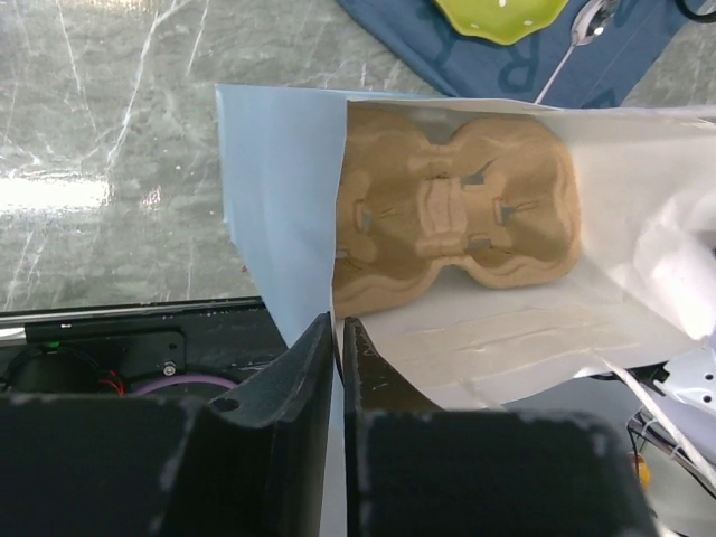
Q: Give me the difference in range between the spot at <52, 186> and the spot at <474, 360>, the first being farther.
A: With the spot at <474, 360> set to zero depth, the spot at <52, 186> sits at 106 millimeters.
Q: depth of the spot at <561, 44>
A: The spot at <561, 44> lies at roughly 432 millimeters from the camera.
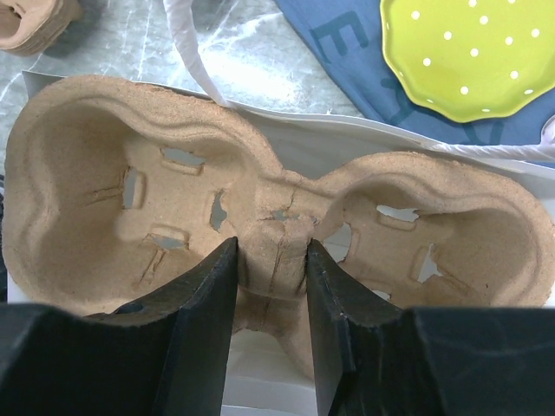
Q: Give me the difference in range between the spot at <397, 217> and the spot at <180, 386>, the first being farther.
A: With the spot at <180, 386> set to zero depth, the spot at <397, 217> sits at 88 millimeters.
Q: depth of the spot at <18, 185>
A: The spot at <18, 185> lies at roughly 124 millimeters from the camera.
